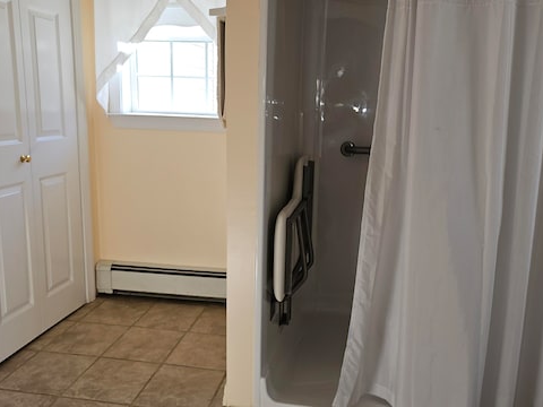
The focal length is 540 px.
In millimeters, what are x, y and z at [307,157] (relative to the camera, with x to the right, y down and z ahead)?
(143, -184, 2165)

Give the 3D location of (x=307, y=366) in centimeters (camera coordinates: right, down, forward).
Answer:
(13, 60, 199)

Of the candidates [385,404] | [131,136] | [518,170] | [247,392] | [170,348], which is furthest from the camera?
[131,136]

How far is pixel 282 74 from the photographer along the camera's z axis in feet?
5.87

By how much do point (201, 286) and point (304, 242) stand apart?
3.86 ft

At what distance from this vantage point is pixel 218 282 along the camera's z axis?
3.00 meters

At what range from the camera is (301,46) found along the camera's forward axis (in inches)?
83.2

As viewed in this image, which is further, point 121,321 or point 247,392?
point 121,321

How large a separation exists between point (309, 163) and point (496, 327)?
3.29 ft

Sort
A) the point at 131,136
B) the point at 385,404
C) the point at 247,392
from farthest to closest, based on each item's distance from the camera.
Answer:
the point at 131,136 > the point at 247,392 > the point at 385,404

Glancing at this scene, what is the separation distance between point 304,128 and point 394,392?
114 centimetres

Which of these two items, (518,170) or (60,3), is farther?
(60,3)

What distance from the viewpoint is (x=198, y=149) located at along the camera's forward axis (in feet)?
9.61

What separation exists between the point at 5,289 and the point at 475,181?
78.1 inches

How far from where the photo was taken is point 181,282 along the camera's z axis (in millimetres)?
3039

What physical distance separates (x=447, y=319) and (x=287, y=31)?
1074 mm

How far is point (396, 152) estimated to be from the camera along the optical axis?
1.43 m

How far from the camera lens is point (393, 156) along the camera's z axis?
1.43 meters

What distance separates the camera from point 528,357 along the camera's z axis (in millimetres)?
1461

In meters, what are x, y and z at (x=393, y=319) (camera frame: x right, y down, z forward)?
(0.34, 0.32, 1.50)

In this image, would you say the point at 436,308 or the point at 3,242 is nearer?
the point at 436,308

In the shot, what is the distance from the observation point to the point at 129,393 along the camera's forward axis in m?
2.13

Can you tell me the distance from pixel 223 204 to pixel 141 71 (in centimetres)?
84
